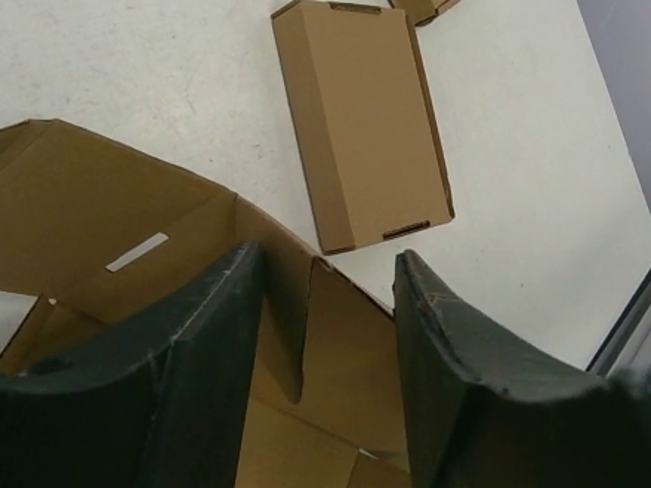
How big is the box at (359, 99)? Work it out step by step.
Real size ≈ 12.8 cm
Edge pixels: (338, 3), (390, 237)
Size in pixels = √((390 − 338)² + (237 − 3)²) = 240 px
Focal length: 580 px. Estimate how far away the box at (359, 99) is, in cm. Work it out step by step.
Depth = focal length × real size / size in pixels = 580 × 12.8 / 240 = 30.9 cm
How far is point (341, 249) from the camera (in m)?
0.300
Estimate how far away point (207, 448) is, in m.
0.093
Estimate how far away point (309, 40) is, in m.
0.295
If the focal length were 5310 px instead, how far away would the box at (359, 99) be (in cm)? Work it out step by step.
Depth = focal length × real size / size in pixels = 5310 × 12.8 / 240 = 283.2 cm
